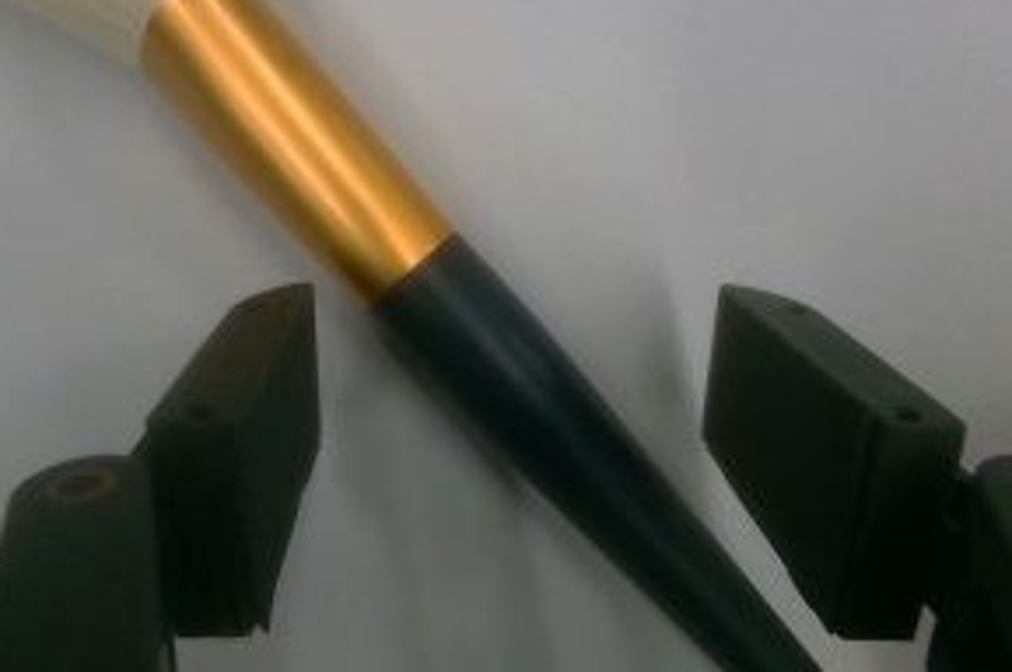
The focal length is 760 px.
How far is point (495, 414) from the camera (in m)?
0.101
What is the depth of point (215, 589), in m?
0.065
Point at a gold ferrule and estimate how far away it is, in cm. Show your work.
Position in the image: (236, 71)
Edges: (242, 173), (335, 92)
Size in pixels = √((335 − 242)² + (173 − 92)²) = 123 px
Physical size ≈ 1.6 cm
Depth = focal length × physical size ÷ size in pixels = 760 × 1.6 ÷ 123 = 9.9 cm
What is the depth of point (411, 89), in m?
0.117
